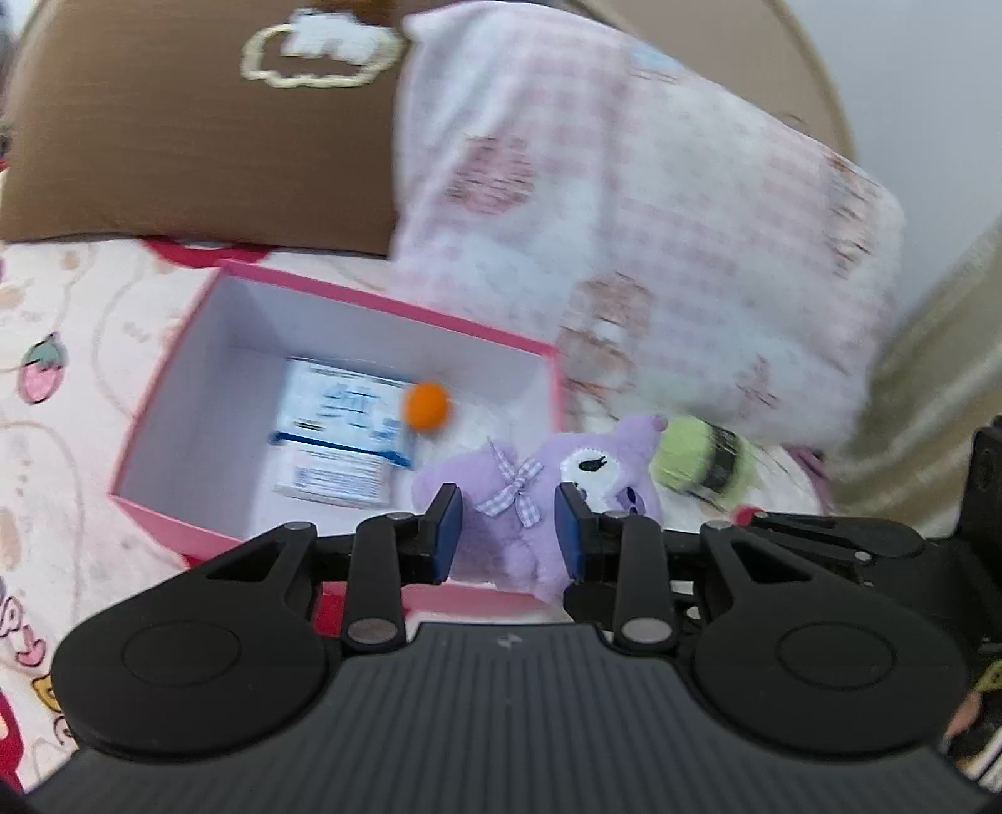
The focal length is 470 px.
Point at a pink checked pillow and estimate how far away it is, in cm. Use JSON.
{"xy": [626, 207], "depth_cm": 40.3}
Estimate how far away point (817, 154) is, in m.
0.392
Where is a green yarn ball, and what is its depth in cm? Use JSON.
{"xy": [699, 462], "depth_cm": 43.4}
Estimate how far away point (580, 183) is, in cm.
37.9
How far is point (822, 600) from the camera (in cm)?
5.7
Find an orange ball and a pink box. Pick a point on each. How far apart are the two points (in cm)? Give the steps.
Orange ball: at (428, 406), depth ≈ 37.9 cm
Pink box: at (187, 350), depth ≈ 27.9 cm
Gap in the image plane ≈ 17.0 cm
Depth gap = 37.9 − 27.9 = 10.0 cm
Distance = √(gap in the image plane² + depth gap²) = √(17.0² + 10.0²) = 19.7 cm
